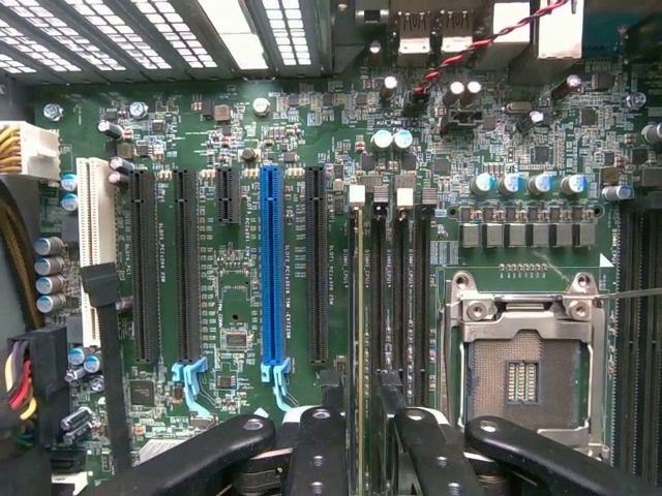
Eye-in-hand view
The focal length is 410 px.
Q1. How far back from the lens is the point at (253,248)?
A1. Its depth is about 0.195 m.

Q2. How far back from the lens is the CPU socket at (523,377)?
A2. Its depth is about 0.191 m.

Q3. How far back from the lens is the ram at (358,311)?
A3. Its depth is about 0.191 m.

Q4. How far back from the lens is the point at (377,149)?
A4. Its depth is about 0.188 m.

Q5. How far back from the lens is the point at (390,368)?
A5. Its depth is about 0.192 m.

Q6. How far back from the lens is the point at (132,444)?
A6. Its depth is about 0.201 m.

